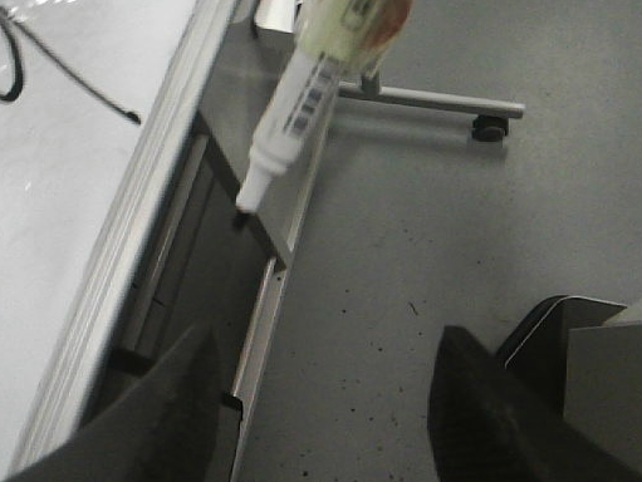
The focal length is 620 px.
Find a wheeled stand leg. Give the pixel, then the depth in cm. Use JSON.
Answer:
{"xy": [450, 106], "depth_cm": 113.6}

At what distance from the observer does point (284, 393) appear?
41.24 inches

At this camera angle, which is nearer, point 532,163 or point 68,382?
point 68,382

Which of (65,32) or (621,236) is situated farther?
(621,236)

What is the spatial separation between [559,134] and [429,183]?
0.266 m

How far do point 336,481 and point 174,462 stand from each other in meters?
0.970

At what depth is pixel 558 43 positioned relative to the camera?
48.60 inches

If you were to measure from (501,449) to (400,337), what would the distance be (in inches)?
39.10

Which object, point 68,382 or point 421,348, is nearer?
point 68,382

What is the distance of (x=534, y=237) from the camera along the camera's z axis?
109.7cm

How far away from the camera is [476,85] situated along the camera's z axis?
1.219 metres

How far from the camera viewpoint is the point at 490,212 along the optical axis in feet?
3.683

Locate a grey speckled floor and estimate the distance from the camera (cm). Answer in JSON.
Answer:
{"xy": [450, 242], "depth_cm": 111.0}

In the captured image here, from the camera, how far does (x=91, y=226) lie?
0.270 meters

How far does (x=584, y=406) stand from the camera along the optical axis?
2.521 feet

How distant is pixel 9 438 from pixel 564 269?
0.985 m

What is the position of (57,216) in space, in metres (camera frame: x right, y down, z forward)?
(-0.110, -0.010, 0.261)

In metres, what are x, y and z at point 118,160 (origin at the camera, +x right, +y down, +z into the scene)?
(-0.092, -0.037, 0.281)

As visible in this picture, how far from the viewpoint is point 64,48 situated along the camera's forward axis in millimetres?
268
